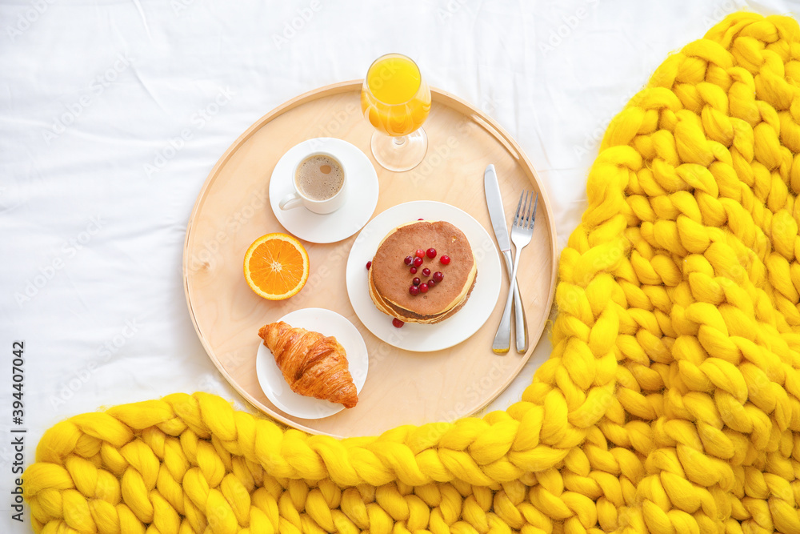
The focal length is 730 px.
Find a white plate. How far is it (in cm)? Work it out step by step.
Location: (449, 325)
Endpoints: (348, 258), (497, 299)
Size in the image = sqrt((497 - 348)^2 + (299 - 258)^2) = 155 px
Real size: about 17.9 cm
Distance from the camera = focal length * real size / size in the image = 730 * 17.9 / 155 = 84.3 cm
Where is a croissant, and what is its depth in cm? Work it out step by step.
Location: (311, 363)
Endpoints: (264, 326), (358, 401)
Size in the image = sqrt((358 - 264)^2 + (401 - 326)^2) = 120 px
Real size: about 13.1 cm
Distance from the camera = focal length * real size / size in the image = 730 * 13.1 / 120 = 79.7 cm
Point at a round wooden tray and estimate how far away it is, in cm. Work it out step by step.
Location: (327, 289)
Endpoints: (186, 238), (554, 283)
Size in the image = sqrt((554 - 186)^2 + (283 - 238)^2) = 371 px
Real size: about 43.6 cm
Distance from the camera = focal length * real size / size in the image = 730 * 43.6 / 371 = 85.8 cm
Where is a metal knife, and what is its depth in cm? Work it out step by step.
Location: (506, 250)
Endpoints: (490, 164), (522, 353)
Size in the image = sqrt((522 - 490)^2 + (353 - 164)^2) = 192 px
Real size: about 22.5 cm
Distance from the camera = focal length * real size / size in the image = 730 * 22.5 / 192 = 85.5 cm
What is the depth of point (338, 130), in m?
0.885
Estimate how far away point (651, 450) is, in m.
0.777
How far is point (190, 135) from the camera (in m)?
0.930
